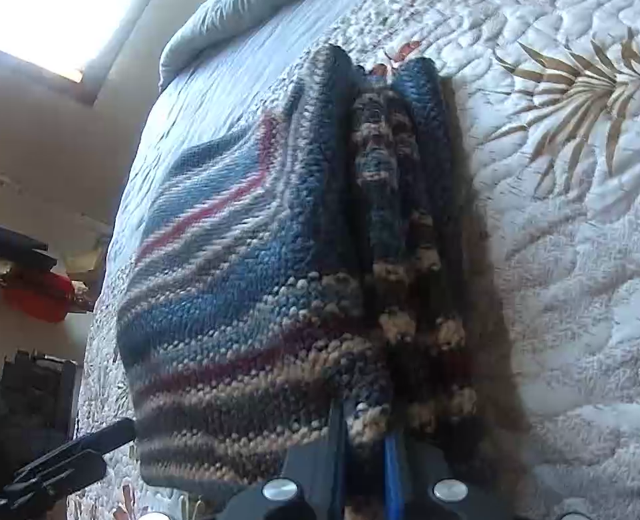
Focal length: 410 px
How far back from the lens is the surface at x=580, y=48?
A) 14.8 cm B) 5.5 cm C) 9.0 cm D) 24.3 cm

A)

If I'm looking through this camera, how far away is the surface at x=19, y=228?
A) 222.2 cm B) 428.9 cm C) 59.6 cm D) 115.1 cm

A)

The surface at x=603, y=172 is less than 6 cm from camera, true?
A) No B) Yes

A)

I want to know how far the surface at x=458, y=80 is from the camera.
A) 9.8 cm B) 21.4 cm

B)

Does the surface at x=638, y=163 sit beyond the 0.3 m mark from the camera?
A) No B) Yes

A)

